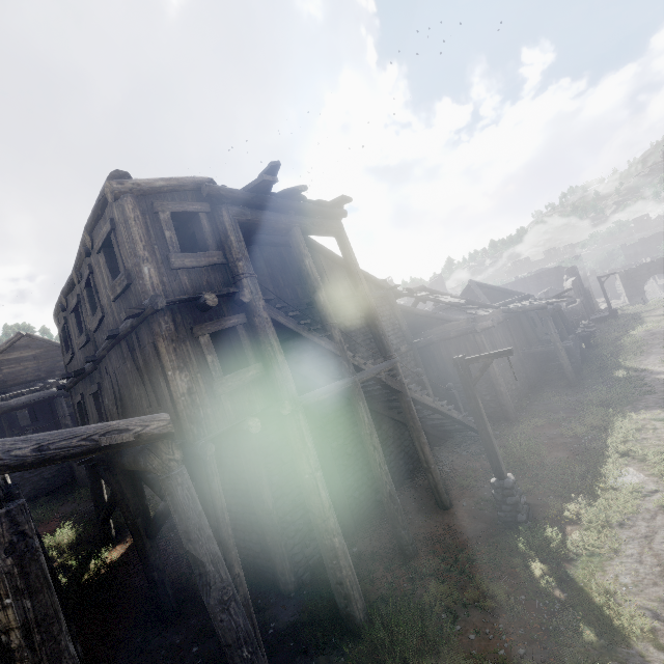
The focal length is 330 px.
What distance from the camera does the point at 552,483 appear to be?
10398mm

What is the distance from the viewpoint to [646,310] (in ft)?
108

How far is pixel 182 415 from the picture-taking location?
6230 mm

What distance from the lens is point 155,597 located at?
8430 millimetres

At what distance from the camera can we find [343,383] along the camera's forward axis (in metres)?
9.15

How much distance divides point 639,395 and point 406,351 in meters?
10.2

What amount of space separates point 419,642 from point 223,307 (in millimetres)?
7632

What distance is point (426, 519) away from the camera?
10.5 meters

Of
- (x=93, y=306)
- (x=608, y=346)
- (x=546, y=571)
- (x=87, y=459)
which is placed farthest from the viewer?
(x=608, y=346)

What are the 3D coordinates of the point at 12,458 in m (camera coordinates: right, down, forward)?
(-4.01, 1.58, 4.17)

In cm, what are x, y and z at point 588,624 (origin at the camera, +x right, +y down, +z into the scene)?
(448, 509, 579)

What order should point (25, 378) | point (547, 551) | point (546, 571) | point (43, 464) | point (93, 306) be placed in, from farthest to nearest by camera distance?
point (25, 378)
point (93, 306)
point (547, 551)
point (546, 571)
point (43, 464)

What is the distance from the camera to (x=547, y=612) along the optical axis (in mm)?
6324

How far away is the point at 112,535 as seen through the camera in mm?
12172

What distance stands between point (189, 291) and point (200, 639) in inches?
321

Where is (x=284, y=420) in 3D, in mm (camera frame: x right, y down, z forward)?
(-1100, 2067, 7734)

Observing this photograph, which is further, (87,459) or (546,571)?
(87,459)

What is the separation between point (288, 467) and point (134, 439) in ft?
18.2

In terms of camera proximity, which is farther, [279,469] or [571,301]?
[571,301]

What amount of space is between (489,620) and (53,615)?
7.28 m

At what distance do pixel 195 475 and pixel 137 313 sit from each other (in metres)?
3.22

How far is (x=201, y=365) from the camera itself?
22.2ft

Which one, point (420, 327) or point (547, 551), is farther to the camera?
point (420, 327)
